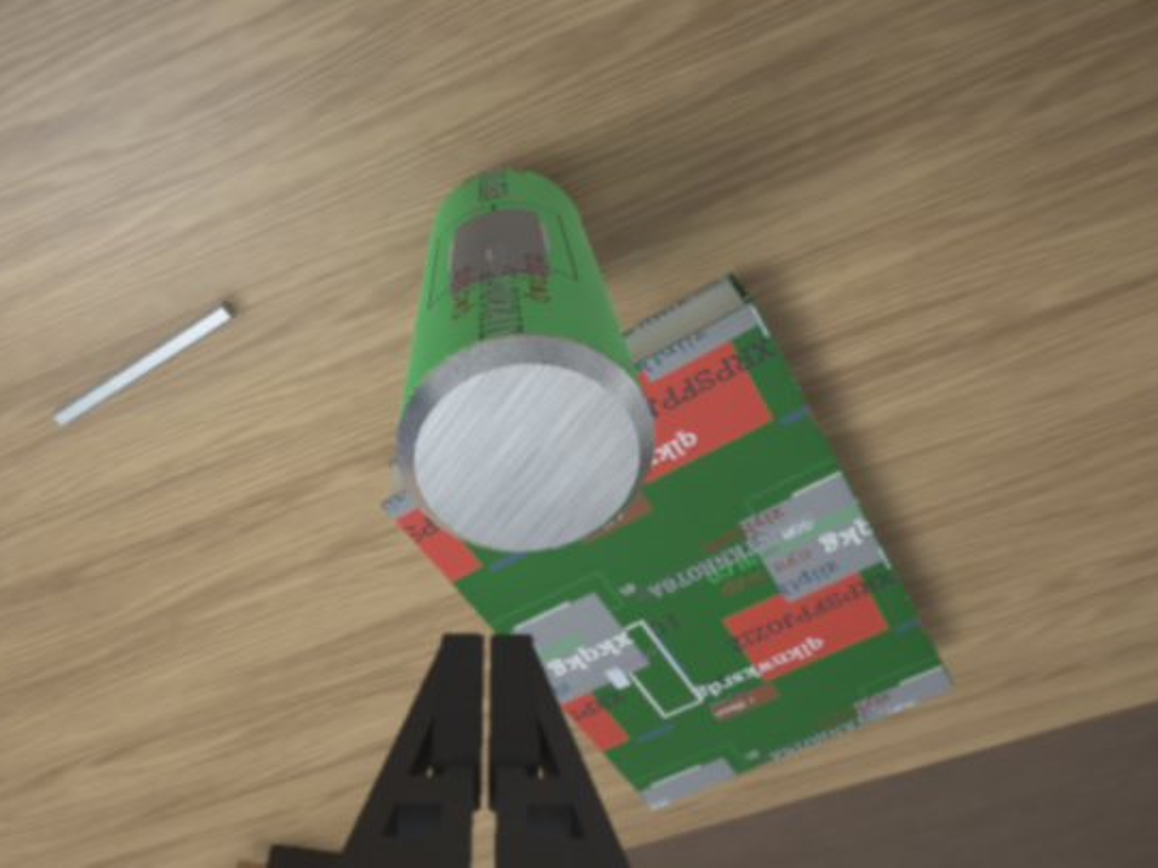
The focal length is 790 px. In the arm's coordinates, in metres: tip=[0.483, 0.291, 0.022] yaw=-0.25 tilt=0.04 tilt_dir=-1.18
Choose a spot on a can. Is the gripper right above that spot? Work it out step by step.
Can: at (518, 374)
Going straight down, the gripper lands at: (484, 445)
Gap right in the image ≈ 0.006 m
Gap up in the image ≈ 0.016 m
Image right, in the arm's axes = (cos(yaw), sin(yaw)) = (cos(-0.25), sin(-0.25)) = (0.969, -0.247)
Image up, in the arm's axes = (-sin(yaw), cos(yaw)) = (0.247, 0.969)
Move = gap right × image right + gap up × image up = 0.006 × (0.969, -0.247) + 0.016 × (0.247, 0.969) = (0.010, 0.014) m
New position = tip + move = (0.483, 0.291) + (0.010, 0.014) = (0.493, 0.305) m
Distance to move = √(0.010² + 0.014²) = 0.017 m
Lined up (within 0.02 m)? 0.017 < 0.02, so yes
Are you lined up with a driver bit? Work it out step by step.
Driver bit: at (145, 362)
Going straight down, the gripper lands at: (484, 445)
Gap right in the image ≈ -0.122 m
Gap up in the image ≈ -0.050 m, after correcting for the viewing angle (in raw pixels, the point is above the landing spot)
Image right, in the arm's axes = (cos(yaw), sin(yaw)) = (cos(-0.25), sin(-0.25)) = (0.969, -0.247)
Image up, in the arm's axes = (-sin(yaw), cos(yaw)) = (0.247, 0.969)
Move = gap right × image right + gap up × image up = -0.122 × (0.969, -0.247) + (-0.050) × (0.247, 0.969) = (-0.131, -0.018) m
New position = tip + move = (0.483, 0.291) + (-0.131, -0.018) = (0.352, 0.273) m
Distance to move = √((-0.131)² + (-0.018)²) = 0.132 m
Lined up (within 0.02 m)? 0.132 ≥ 0.02, so no
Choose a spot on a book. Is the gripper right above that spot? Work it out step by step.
Book: at (710, 574)
Going straight down, the gripper lands at: (484, 445)
Gap right in the image ≈ 0.093 m
Gap up in the image ≈ -0.134 m
Image right, in the arm's axes = (cos(yaw), sin(yaw)) = (cos(-0.25), sin(-0.25)) = (0.969, -0.247)
Image up, in the arm's axes = (-sin(yaw), cos(yaw)) = (0.247, 0.969)
Move = gap right × image right + gap up × image up = 0.093 × (0.969, -0.247) + (-0.134) × (0.247, 0.969) = (0.057, -0.153) m
New position = tip + move = (0.483, 0.291) + (0.057, -0.153) = (0.540, 0.138) m
Distance to move = √(0.057² + (-0.153)²) = 0.163 m
Lined up (within 0.02 m)? 0.163 ≥ 0.02, so no
